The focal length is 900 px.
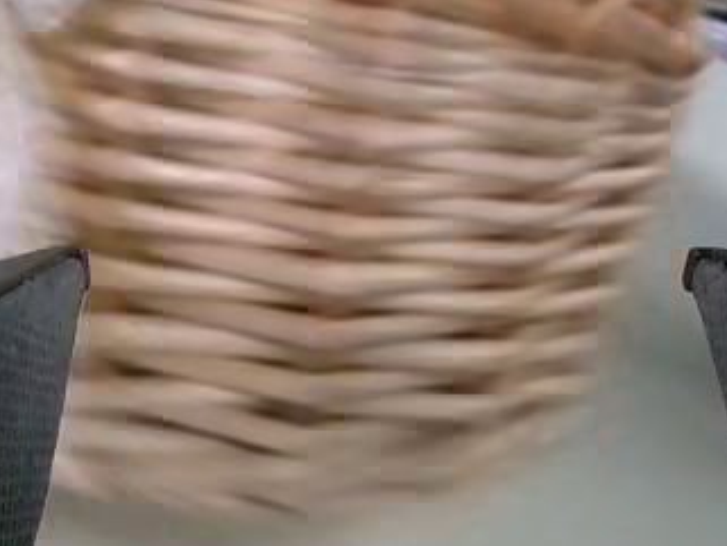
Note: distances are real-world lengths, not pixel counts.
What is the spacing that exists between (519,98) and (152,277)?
0.07 meters

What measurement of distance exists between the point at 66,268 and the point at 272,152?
0.04 meters

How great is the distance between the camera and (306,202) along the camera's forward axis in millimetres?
136

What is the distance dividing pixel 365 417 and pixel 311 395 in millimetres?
11

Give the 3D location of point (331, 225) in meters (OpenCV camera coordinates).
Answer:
(-0.005, -0.007, 0.137)

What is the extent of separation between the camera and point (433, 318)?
0.484ft

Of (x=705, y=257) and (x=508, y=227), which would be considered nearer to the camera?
(x=705, y=257)

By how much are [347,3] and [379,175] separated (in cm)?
2.6

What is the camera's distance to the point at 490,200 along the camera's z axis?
14.9 centimetres

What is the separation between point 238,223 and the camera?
0.439 feet

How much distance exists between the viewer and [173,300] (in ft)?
0.44

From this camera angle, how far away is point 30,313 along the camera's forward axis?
85mm

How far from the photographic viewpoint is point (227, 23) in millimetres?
124

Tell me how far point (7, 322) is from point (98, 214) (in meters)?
0.06

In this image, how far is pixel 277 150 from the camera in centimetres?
13.2

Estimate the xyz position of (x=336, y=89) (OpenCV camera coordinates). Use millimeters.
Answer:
(-4, -27, 131)

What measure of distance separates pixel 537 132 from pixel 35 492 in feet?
0.33

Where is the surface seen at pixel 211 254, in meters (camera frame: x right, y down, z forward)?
(-0.023, -0.003, 0.134)

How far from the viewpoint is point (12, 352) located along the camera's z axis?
0.261 feet
